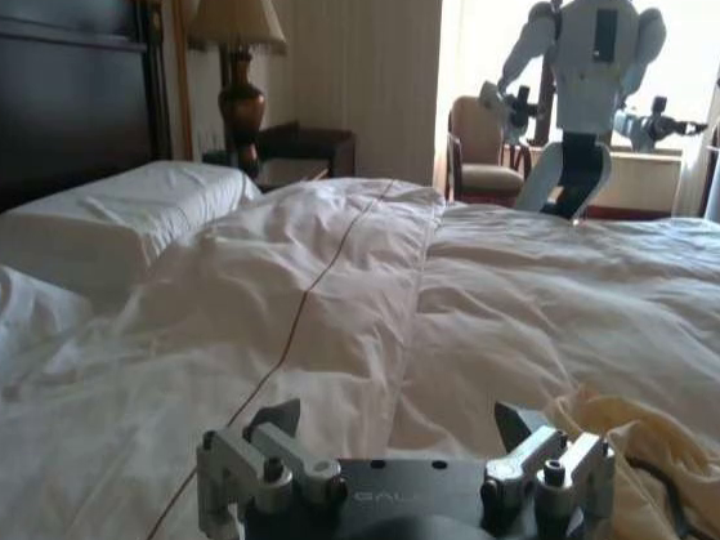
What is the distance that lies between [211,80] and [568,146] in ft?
5.500

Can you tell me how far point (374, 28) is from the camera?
10.422ft

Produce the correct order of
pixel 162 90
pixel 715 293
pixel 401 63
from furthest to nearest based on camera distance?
1. pixel 401 63
2. pixel 162 90
3. pixel 715 293

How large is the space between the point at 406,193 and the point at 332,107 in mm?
2048

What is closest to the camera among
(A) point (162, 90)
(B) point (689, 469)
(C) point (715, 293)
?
(B) point (689, 469)

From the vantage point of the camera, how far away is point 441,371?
0.633 meters

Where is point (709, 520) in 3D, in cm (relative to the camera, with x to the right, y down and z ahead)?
(36.8, 19.8, 42.0)

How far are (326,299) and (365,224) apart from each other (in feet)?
1.195

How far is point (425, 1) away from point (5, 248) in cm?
288.9

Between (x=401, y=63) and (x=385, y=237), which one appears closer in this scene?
(x=385, y=237)

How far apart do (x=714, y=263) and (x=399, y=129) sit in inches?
95.78

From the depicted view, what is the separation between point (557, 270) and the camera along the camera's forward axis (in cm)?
103.4

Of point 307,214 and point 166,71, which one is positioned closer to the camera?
point 307,214

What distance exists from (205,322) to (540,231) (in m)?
1.046

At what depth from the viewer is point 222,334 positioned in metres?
0.639

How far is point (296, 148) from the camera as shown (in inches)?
103.19

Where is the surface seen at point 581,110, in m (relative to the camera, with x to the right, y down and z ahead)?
(0.882, -0.476, 1.621)

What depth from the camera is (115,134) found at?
1505 millimetres

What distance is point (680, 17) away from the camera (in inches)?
140.66

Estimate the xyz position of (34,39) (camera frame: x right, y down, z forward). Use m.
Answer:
(-0.908, -0.482, 1.206)

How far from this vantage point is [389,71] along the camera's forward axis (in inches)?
126.41

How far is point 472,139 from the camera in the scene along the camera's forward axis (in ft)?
11.826

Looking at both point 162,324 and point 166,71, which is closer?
point 162,324
